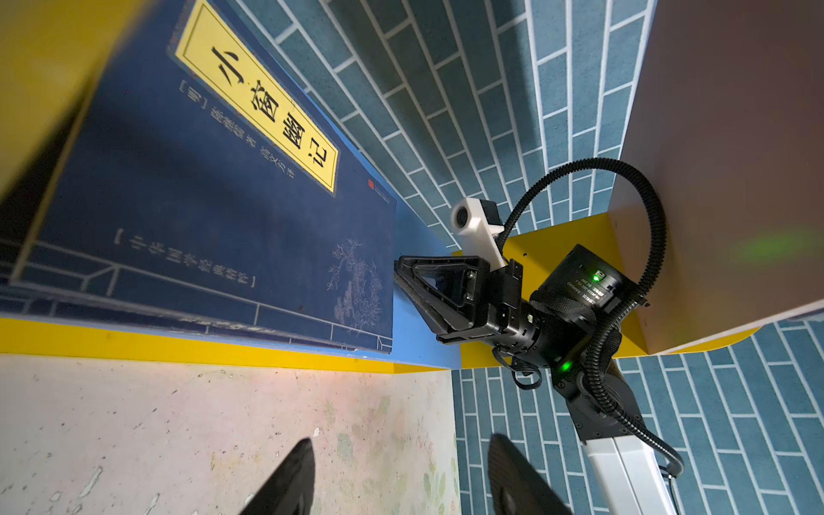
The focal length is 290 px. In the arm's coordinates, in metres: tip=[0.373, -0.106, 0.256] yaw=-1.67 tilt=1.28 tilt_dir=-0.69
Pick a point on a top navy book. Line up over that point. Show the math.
Top navy book: pixel (216, 215)
Going straight down, the gripper lands at: (84, 444)
Offset right in the image ≈ -0.044 m, after correcting for the viewing angle (in raw pixels, the point is right of the landing spot)
Offset up in the image ≈ 0.082 m
Image right, in the arm's axes = (cos(yaw), sin(yaw)) = (cos(-1.67), sin(-1.67)) = (-0.099, -0.995)
Image up, in the arm's axes = (-sin(yaw), cos(yaw)) = (0.995, -0.099)
Move = offset right · image right + offset up · image up = -0.044 · (-0.099, -0.995) + 0.082 · (0.995, -0.099) = (0.086, 0.036) m
Goal = tip + move = (0.373, -0.106) + (0.086, 0.036) = (0.459, -0.070) m
Distance to move = √(0.086² + 0.036²) = 0.093 m
Already lined up (within 0.02 m)? 0.093 ≥ 0.02, so no
